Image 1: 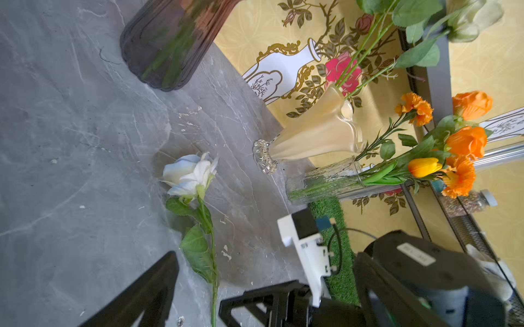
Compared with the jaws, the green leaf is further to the right in the image.
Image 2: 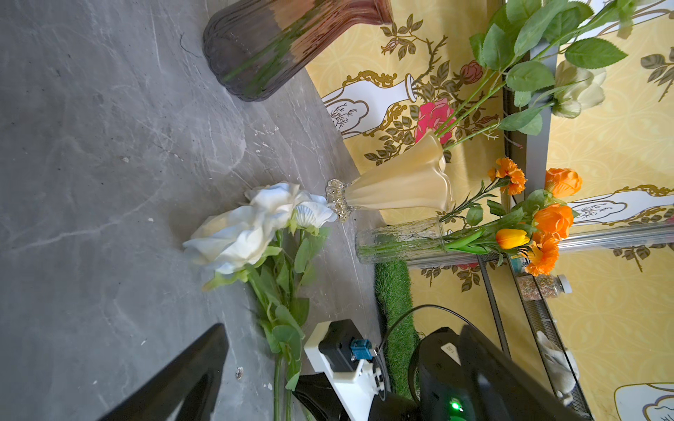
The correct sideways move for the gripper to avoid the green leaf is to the left.
